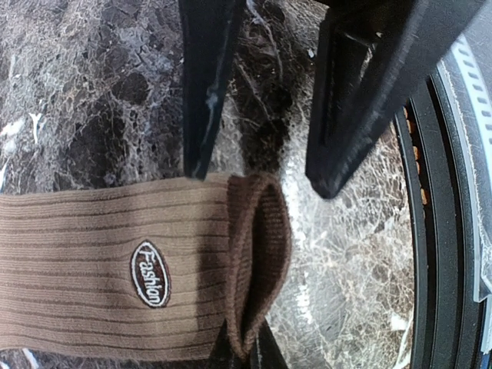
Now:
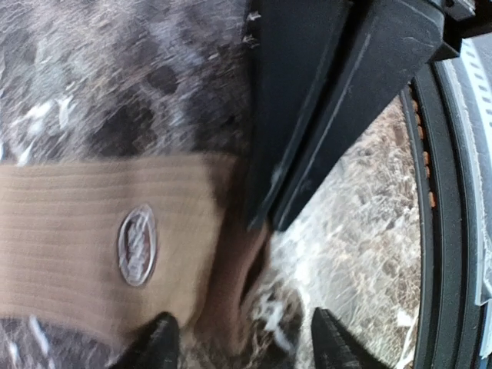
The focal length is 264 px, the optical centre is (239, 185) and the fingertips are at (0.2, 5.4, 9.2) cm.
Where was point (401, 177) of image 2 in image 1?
[389, 175]
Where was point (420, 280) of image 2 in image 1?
[414, 283]
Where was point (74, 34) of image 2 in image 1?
[46, 46]
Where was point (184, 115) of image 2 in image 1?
[156, 123]
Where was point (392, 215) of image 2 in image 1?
[380, 217]
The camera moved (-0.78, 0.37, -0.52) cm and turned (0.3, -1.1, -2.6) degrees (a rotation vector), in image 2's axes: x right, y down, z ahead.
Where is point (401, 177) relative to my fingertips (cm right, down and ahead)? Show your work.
Match in image 1: (389, 175)
Lens distortion: too large to triangulate
Depth ≈ 12.0 cm
Right of the camera ≈ 8.5 cm
Down from the camera ≈ -0.4 cm
Offset = (right, down, depth) - fingertips = (8.5, -0.4, 12.0) - (0.2, 5.4, 9.2) = (8.3, -5.8, 2.8) cm
Is that point where the fingertips would close? no
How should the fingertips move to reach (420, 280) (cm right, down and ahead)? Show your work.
Match in image 1: (414, 283)
Lens distortion: large, but it mostly cancels out here
Corrected for the turn = (414, 283) rotated by (-0.3, 1.1, 2.6) degrees = (417, 294)
Disparity in y = 294 - 280 = 14 px
Pixels from centre = 294 - 185 = 109 px
Depth = (focal length × move down - pixels from centre × move ahead) / disparity = (264 × 0.37 - 109 × (-0.52)) / 14 = (97.68 - (-56.68)) / 14 = 154.36 / 14 = 11.0 cm
Right of the camera ≈ 9.5 cm
Down from the camera ≈ 5.0 cm
Offset = (right, down, depth) - fingertips = (9.5, 5.0, 11.0) - (0.2, 5.4, 9.2) = (9.3, -0.4, 1.8) cm
Is that point where the fingertips would close? no
